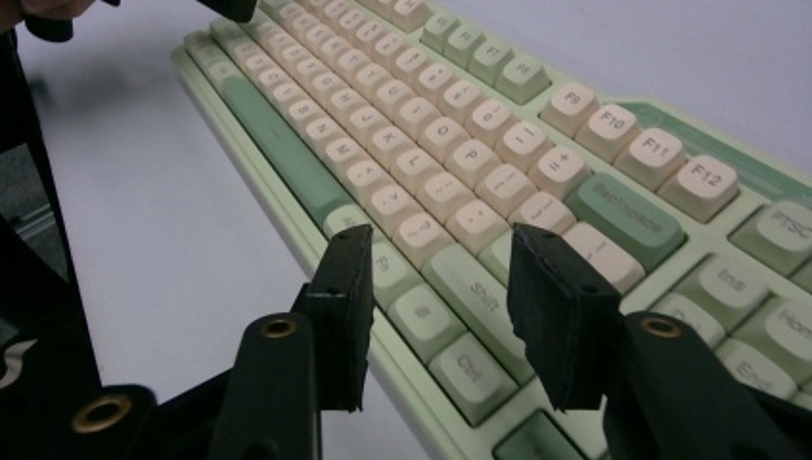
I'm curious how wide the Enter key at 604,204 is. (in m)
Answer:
Roughly 0.018 m.
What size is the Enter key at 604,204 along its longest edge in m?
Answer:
Roughly 0.035 m.
